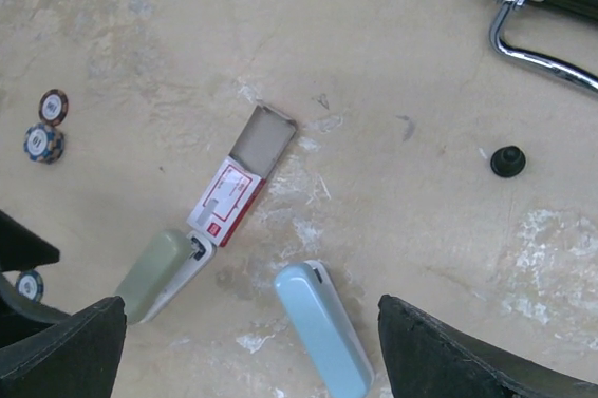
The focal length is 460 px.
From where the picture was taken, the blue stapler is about 310 millimeters away.
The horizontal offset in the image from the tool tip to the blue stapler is 50 millimeters to the right.
